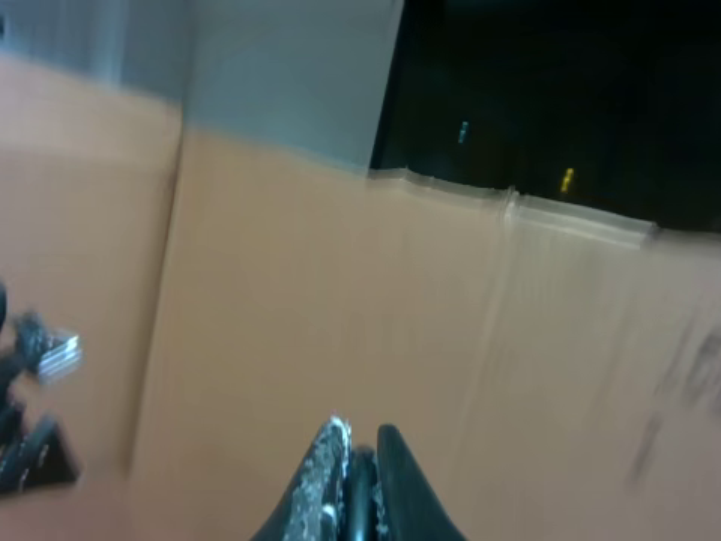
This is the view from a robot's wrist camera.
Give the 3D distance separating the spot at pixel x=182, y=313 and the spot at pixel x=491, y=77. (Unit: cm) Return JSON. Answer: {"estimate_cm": 116.0}
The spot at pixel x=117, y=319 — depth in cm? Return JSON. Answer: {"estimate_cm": 103.4}
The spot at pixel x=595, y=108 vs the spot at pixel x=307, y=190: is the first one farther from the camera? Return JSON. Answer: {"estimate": true}
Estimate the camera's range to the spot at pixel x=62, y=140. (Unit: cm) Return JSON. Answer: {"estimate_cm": 87.2}
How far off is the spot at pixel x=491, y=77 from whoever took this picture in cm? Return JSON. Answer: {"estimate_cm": 150.7}
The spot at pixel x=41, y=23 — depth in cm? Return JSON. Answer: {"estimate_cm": 151.6}
